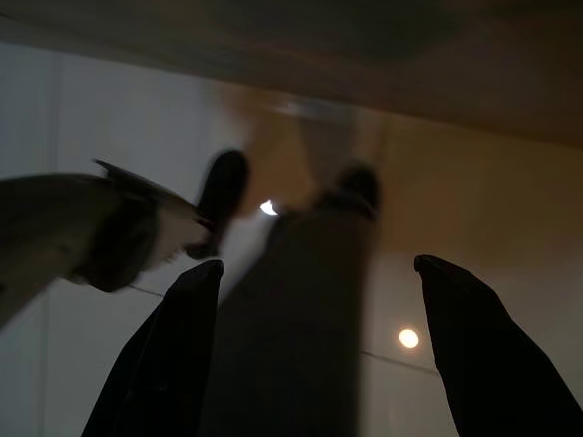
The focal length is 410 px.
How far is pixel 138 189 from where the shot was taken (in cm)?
32.9

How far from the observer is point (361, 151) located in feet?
1.915

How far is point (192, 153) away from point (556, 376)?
24.37 inches

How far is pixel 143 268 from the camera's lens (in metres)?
0.332

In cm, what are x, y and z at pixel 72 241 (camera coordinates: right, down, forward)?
(-13.8, 1.5, 25.2)

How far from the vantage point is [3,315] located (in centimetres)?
20.7

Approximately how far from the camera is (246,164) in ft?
2.048

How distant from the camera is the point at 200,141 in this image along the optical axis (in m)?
0.636

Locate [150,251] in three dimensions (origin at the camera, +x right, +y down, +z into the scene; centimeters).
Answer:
(-11.9, 2.7, 33.6)

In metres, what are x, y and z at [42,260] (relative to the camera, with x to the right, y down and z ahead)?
(-0.142, 0.024, 0.228)

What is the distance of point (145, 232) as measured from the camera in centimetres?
31.9

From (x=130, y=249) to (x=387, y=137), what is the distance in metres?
0.398

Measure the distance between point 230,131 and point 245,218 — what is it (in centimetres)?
13.9

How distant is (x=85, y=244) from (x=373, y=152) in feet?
1.377

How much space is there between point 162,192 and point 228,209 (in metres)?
0.230

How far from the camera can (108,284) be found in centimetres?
30.1

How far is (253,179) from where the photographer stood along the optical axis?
2.060 ft
